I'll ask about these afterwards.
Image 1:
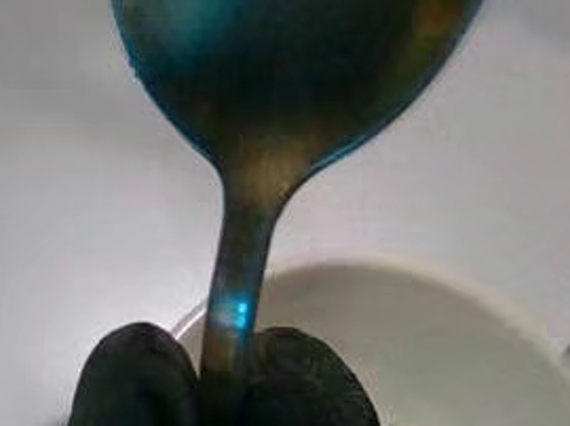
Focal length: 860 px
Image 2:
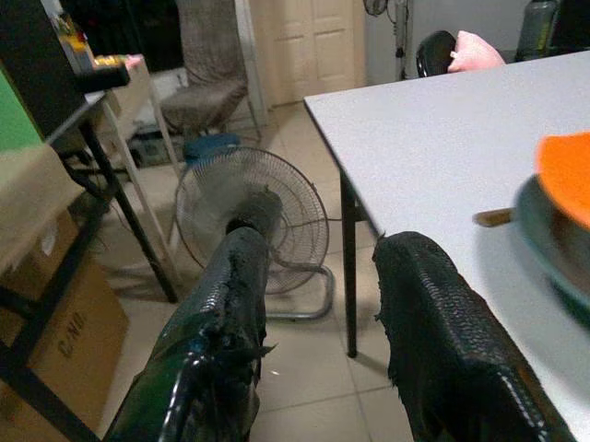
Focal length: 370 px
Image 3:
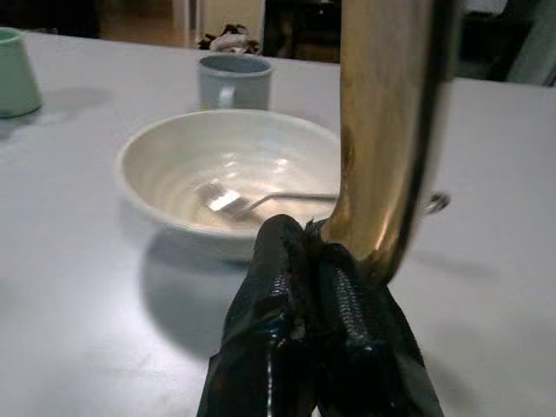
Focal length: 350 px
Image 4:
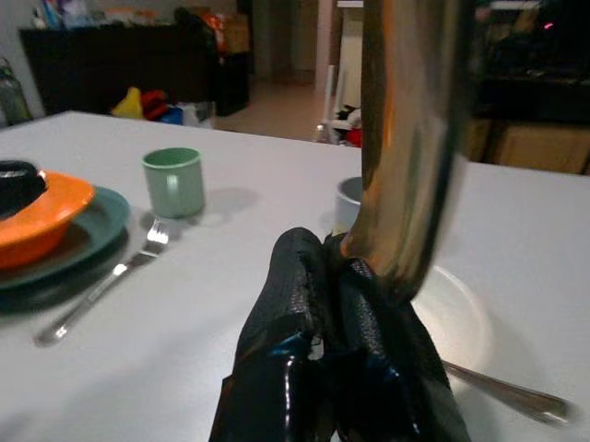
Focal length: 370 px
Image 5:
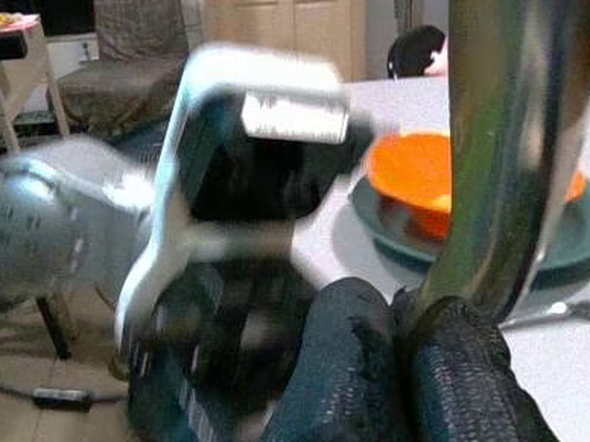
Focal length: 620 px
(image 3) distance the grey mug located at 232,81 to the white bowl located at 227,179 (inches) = 4.4
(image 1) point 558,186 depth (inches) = 14.4
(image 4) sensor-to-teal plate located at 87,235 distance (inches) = 17.4
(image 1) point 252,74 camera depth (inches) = 4.1
